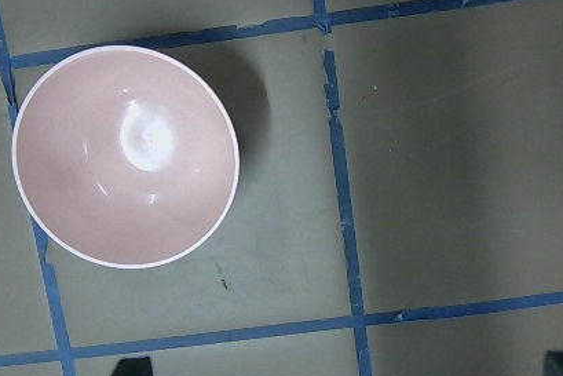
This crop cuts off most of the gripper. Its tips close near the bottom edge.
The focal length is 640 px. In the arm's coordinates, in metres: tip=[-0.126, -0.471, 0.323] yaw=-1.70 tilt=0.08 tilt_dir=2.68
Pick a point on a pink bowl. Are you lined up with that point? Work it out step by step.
Pink bowl: pixel (127, 146)
Where the gripper would land: (321, 141)
Error right in the picture ≈ -0.145 m
Error up in the picture ≈ -0.002 m
Picture right, in the arm's axes = (cos(yaw), sin(yaw)) = (cos(-1.70), sin(-1.70)) = (-0.129, -0.992)
Picture up, in the arm's axes = (-sin(yaw), cos(yaw)) = (0.992, -0.129)
Move = error right × picture right + error up × picture up = -0.145 × (-0.129, -0.992) + (-0.002) × (0.992, -0.129) = (0.017, 0.144) m
New position = tip + move = (-0.126, -0.471) + (0.017, 0.144) = (-0.109, -0.327) m
Length of the move = √(0.017² + 0.144²) = 0.145 m
Lined up (within 0.02 m)? 0.145 ≥ 0.02, so no
